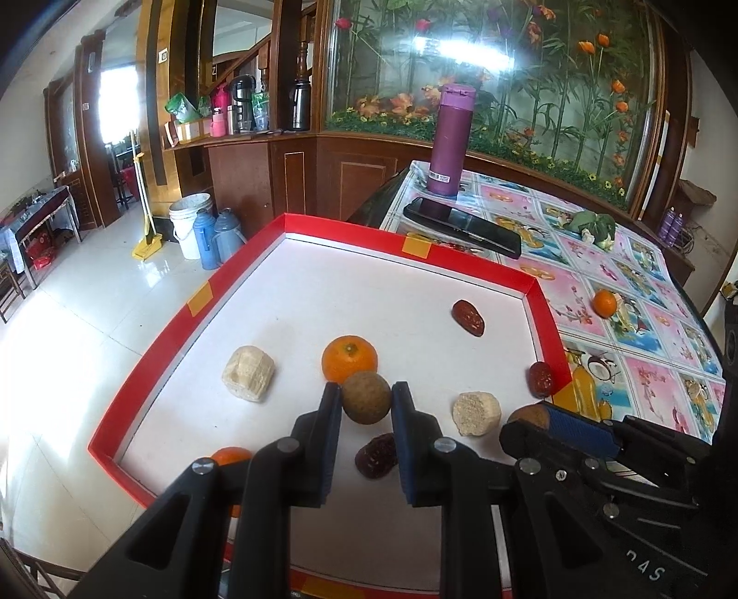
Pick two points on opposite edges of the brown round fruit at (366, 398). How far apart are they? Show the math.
Actual size ≈ 2.3 cm
Edge pixels: (364, 371), (369, 425)
Size in pixels = √((369 − 364)² + (425 − 371)²) = 54 px
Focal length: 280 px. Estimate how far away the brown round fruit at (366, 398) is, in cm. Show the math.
Depth = focal length × actual size ÷ size in pixels = 280 × 2.3 ÷ 54 = 11.9 cm
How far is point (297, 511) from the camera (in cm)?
10.9
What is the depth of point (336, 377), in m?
0.147
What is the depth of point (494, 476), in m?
0.068
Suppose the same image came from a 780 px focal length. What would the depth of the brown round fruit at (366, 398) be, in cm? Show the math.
Depth = focal length × actual size ÷ size in pixels = 780 × 2.3 ÷ 54 = 33.2 cm
